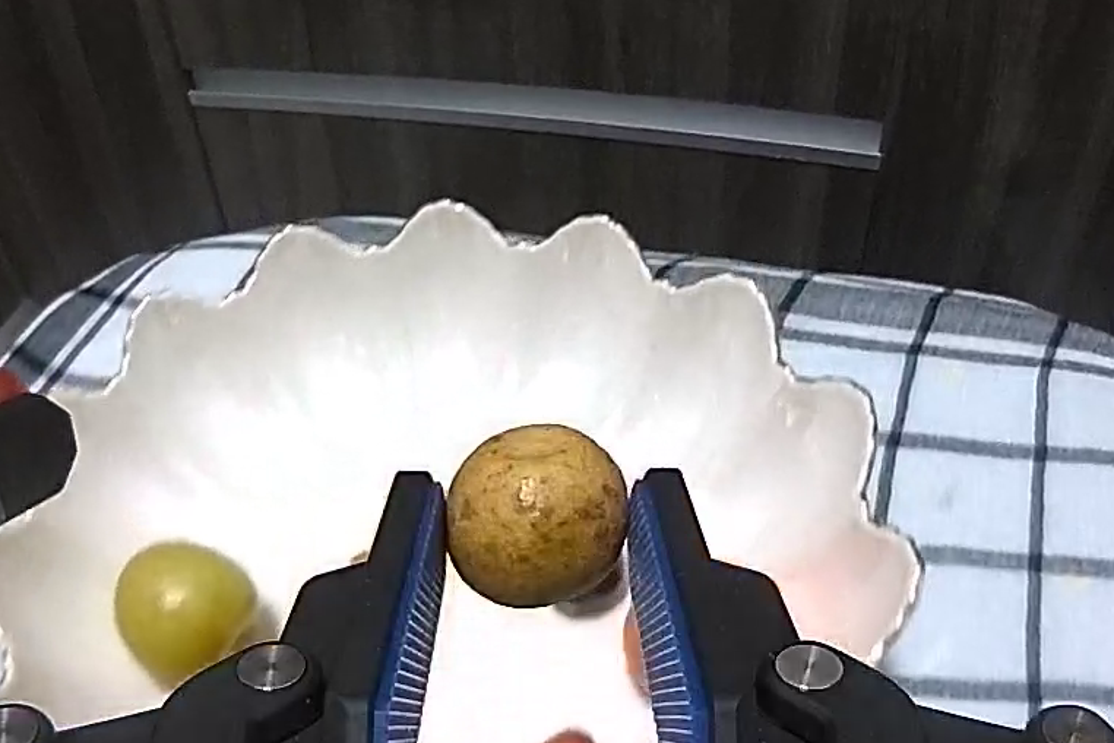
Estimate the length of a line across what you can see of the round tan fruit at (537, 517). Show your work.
True size ~ 2.5 cm
Edge pixels: (537, 424), (537, 607)
Apparent size = 607 - 424 = 183 px
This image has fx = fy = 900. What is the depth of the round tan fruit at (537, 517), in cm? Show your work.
Distance from the camera = focal length * true size / apparent size = 900 * 2.5 / 183 = 12.3 cm
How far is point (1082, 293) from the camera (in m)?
0.642
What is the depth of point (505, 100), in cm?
68.5
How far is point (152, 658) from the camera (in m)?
0.241
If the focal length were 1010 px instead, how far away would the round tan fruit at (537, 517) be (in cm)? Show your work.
Distance from the camera = focal length * true size / apparent size = 1010 * 2.5 / 183 = 13.8 cm
